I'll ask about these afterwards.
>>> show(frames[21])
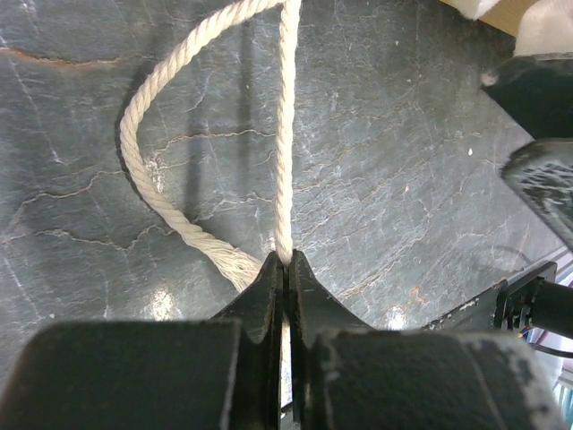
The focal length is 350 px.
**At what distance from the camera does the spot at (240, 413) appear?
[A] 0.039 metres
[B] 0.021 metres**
A

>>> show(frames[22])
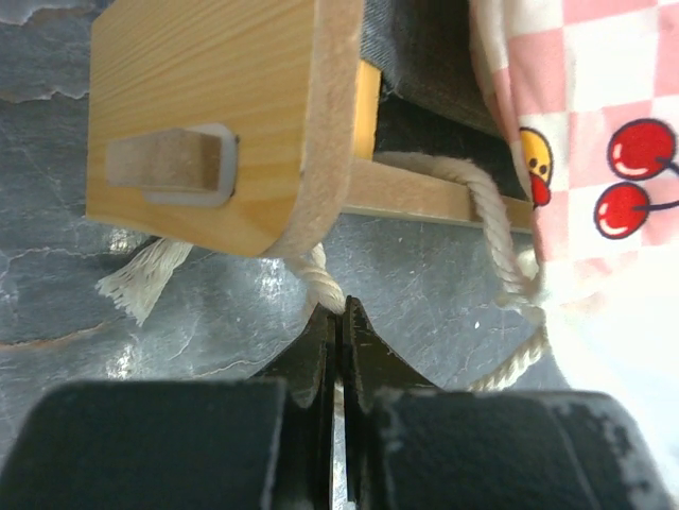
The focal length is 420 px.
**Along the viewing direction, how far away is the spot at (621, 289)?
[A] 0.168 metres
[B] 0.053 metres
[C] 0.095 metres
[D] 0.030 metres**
C

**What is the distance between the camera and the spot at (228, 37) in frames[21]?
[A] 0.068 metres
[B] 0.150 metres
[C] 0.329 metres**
B

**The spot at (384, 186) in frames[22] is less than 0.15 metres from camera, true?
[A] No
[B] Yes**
B

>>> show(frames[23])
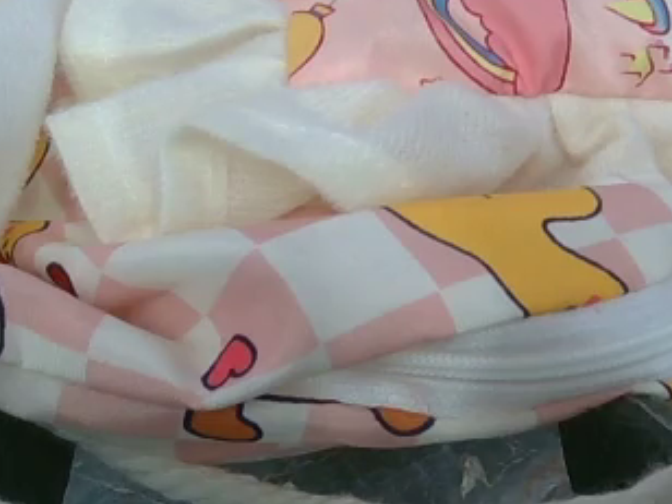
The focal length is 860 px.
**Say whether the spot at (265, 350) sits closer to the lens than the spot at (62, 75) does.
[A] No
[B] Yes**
B

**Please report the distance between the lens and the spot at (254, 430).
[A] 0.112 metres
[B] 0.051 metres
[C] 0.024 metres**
A

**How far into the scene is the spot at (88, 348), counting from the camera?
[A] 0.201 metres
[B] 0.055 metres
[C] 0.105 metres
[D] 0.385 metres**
C

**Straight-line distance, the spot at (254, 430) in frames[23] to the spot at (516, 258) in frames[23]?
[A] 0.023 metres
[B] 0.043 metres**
B

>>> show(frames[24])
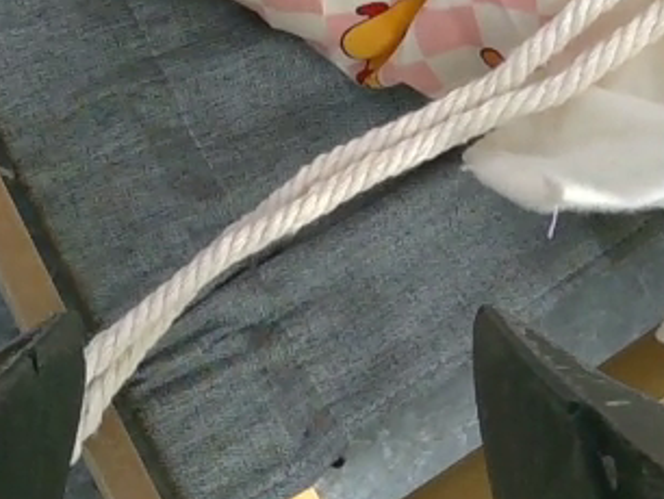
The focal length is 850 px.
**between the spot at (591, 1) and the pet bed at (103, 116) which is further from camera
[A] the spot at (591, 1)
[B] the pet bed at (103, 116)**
B

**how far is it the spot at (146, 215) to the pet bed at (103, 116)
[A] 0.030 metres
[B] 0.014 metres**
A

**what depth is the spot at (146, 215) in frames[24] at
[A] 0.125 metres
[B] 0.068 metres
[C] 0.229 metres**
C

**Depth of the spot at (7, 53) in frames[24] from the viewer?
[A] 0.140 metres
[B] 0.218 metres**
B

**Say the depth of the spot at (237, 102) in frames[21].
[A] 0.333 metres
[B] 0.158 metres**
B

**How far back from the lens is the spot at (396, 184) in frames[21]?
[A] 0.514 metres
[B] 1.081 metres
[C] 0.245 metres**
C

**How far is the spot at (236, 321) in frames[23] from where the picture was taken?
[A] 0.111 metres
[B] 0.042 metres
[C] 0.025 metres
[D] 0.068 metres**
A

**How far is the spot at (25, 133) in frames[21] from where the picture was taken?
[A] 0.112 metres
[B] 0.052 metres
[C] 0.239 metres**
A

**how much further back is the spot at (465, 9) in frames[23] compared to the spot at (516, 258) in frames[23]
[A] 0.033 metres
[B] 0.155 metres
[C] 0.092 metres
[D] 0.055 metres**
A

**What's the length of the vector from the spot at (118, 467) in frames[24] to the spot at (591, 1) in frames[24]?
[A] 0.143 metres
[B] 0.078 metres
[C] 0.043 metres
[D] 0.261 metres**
A

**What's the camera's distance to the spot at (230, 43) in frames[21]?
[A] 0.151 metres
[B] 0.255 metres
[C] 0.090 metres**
A

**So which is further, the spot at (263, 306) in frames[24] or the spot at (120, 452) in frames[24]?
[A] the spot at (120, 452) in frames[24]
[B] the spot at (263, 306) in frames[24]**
B

